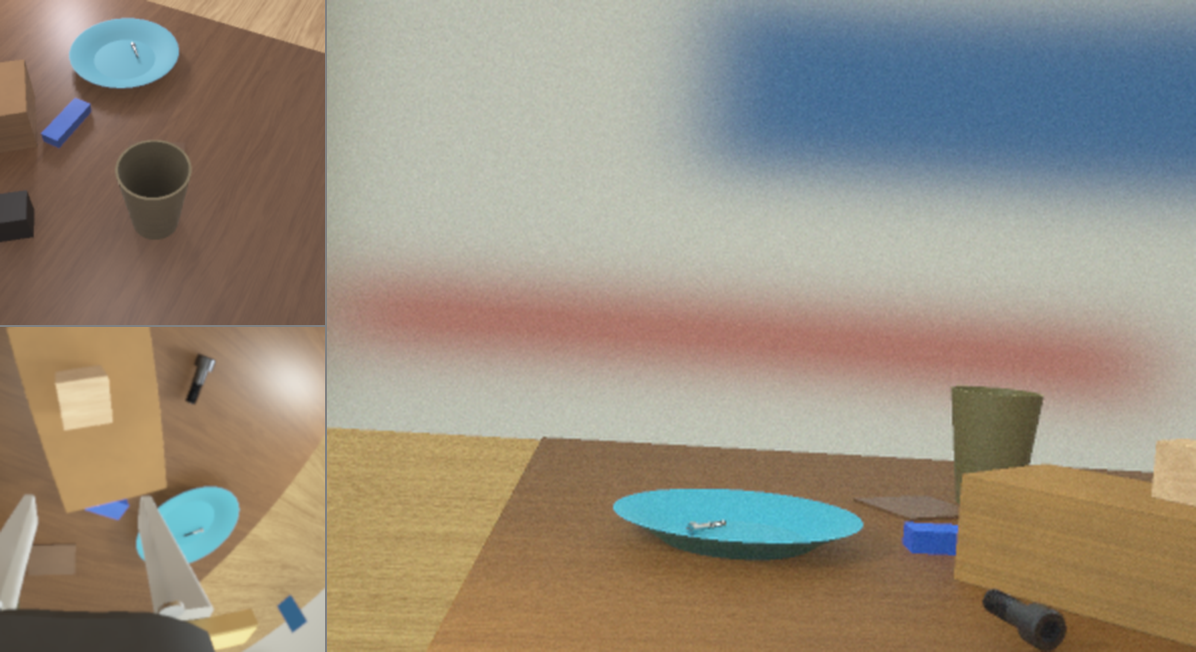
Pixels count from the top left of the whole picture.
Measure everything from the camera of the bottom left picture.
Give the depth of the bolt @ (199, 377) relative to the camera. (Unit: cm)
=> Estimated at 31.8 cm.
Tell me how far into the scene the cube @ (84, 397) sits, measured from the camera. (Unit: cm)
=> 19.1 cm, roughly.
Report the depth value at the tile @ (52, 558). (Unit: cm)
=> Maybe 44.8 cm.
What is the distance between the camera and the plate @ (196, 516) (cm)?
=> Roughly 49.3 cm.
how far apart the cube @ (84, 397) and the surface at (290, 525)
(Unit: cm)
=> Best guess: 204.7 cm.
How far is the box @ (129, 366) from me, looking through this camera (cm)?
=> Close to 22.6 cm.
